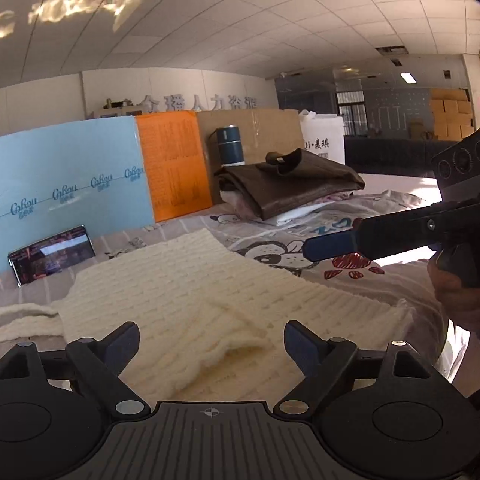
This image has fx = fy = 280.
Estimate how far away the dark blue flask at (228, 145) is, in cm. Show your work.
Actual size ≈ 6.5 cm
Opposite edges: (217, 147), (241, 143)
Size in the image = √((241 − 217)² + (147 − 143)²) = 24 px
Distance from the camera = focal length × actual size ÷ size in the image = 280 × 6.5 ÷ 24 = 75.8 cm
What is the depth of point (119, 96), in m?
3.650
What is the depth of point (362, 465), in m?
0.038
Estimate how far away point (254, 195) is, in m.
0.493
